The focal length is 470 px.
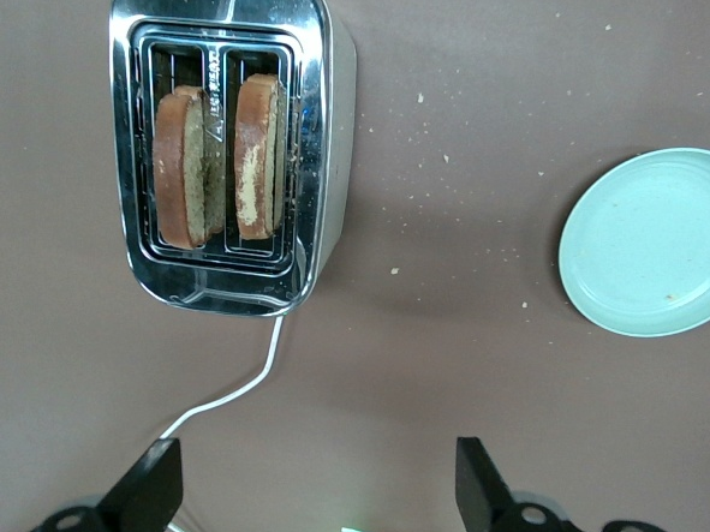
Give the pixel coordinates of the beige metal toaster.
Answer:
(228, 147)

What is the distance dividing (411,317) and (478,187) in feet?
0.542

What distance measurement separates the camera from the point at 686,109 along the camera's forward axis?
0.449 m

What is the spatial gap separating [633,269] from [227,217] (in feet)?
1.388

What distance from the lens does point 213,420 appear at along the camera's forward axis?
24.36 inches

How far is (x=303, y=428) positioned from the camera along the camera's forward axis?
60.9cm

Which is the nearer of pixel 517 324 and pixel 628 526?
pixel 628 526

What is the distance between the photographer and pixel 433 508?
632 millimetres

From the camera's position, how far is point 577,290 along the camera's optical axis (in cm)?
50.1

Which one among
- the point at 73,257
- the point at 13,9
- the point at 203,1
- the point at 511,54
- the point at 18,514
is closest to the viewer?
the point at 203,1

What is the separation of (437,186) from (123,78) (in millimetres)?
308

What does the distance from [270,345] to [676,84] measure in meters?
0.504

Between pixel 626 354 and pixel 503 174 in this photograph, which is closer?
pixel 503 174

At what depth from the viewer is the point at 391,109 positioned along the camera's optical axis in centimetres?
47.4

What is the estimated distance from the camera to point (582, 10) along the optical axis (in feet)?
1.416

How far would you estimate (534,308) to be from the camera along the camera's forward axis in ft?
1.726

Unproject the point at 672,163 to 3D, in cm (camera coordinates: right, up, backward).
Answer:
(31.0, 10.0, -45.5)

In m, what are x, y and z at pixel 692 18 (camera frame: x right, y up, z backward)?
(0.306, 0.225, -0.426)
